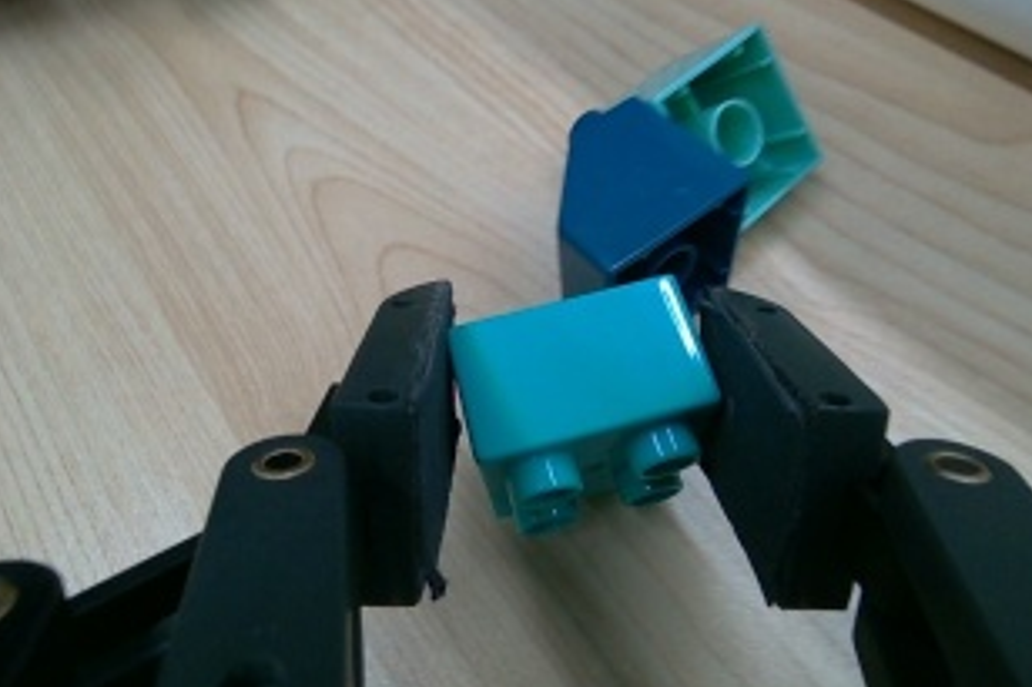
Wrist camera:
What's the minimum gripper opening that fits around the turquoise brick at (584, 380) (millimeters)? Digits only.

29

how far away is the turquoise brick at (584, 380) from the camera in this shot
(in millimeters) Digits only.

83

